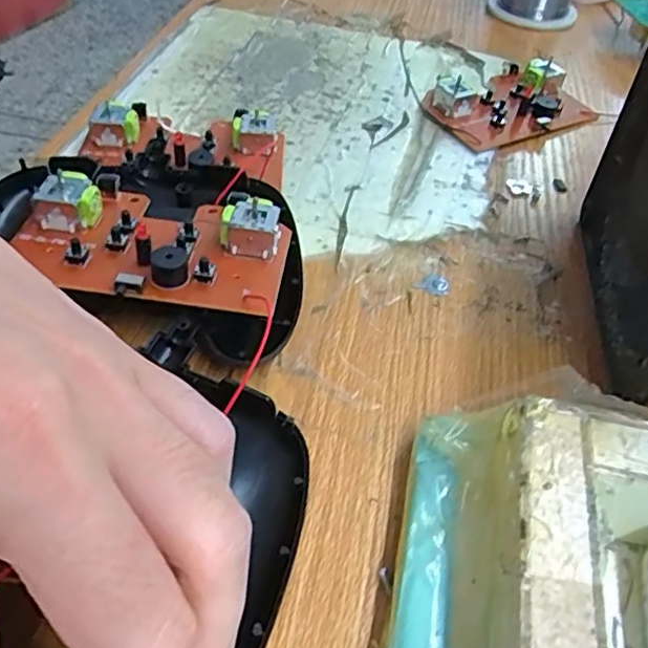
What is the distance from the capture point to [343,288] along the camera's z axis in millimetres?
247

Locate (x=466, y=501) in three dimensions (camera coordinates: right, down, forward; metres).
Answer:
(0.038, 0.047, 0.172)

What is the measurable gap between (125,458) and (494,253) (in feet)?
0.64

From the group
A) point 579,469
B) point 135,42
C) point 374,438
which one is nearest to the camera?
point 579,469

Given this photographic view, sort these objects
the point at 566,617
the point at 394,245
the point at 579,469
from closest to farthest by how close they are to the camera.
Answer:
the point at 566,617 < the point at 579,469 < the point at 394,245

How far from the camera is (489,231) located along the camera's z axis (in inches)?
10.88

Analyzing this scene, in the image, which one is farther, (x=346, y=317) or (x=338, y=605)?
(x=346, y=317)

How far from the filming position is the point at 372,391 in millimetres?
217

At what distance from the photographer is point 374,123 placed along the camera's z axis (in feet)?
1.06

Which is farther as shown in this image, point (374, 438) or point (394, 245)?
point (394, 245)

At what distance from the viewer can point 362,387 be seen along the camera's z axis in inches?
8.57

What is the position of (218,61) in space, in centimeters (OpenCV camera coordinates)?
(-6.0, -15.1, 36.0)

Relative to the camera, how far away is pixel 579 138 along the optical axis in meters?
0.33

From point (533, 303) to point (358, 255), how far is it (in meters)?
0.07

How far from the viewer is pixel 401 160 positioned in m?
0.30

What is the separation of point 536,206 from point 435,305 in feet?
0.29

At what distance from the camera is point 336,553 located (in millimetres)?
180

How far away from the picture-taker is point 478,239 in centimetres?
27.2

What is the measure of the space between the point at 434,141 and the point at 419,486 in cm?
19.5

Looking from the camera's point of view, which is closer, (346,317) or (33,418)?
(33,418)

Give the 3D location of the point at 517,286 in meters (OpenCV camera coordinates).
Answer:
(0.077, -0.015, 0.253)

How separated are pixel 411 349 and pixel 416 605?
93 millimetres

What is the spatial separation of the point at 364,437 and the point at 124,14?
227.1cm
